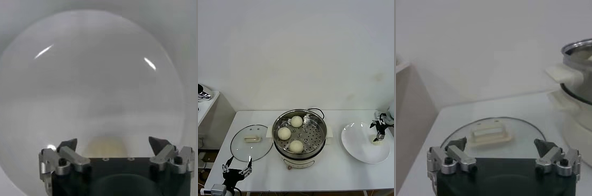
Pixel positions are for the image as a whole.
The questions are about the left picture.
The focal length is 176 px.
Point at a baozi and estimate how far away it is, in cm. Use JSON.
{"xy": [106, 144], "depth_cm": 30.4}
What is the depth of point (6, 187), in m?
0.280
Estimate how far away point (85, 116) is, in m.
0.296
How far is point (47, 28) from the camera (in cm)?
26.5
